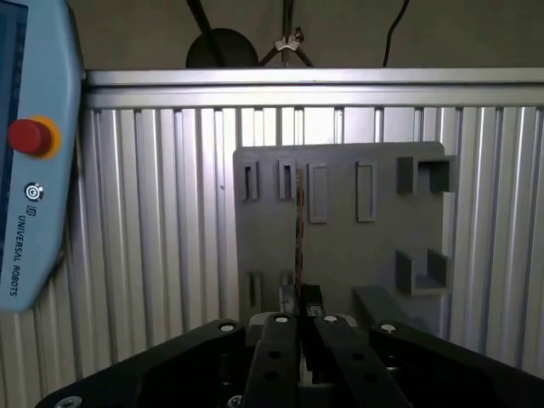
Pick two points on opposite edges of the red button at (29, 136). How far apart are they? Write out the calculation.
Real size ≈ 2.7 cm
Opposite edges: (27, 153), (33, 120)
Size in pixels = √((33 - 27)² + (153 - 120)²) = 34 px
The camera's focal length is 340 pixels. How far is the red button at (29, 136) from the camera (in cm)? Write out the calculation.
Distance from the camera = focal length · real size / size in pixels = 340 · 2.7 / 34 = 27.0 cm
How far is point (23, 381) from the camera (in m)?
0.363
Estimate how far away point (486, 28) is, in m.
1.129
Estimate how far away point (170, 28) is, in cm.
112.7
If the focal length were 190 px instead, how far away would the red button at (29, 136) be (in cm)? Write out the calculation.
Distance from the camera = focal length · real size / size in pixels = 190 · 2.7 / 34 = 15.1 cm
